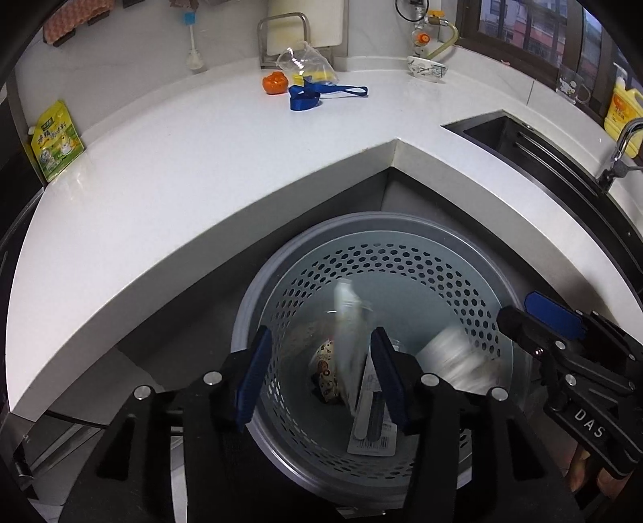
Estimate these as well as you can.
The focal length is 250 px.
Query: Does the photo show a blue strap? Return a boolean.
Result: True
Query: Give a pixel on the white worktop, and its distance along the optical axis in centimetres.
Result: (201, 161), 19.3 cm
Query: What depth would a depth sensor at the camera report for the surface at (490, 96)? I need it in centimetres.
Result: 44.7 cm
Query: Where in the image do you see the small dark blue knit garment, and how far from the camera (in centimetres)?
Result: I can't spot any small dark blue knit garment.
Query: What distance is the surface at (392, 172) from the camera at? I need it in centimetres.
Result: 27.0 cm
